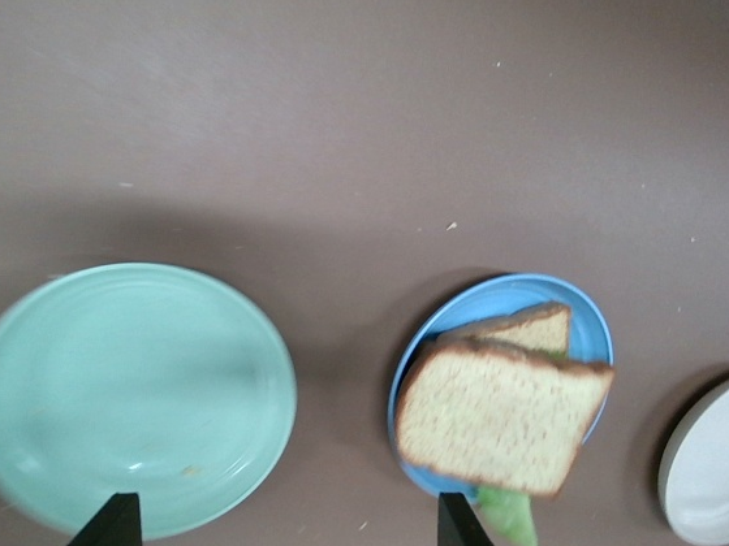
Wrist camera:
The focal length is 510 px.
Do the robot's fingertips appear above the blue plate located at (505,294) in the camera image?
no
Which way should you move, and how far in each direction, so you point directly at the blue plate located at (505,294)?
15 centimeters right, 6 centimeters up
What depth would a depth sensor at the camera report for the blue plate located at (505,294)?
39 centimeters
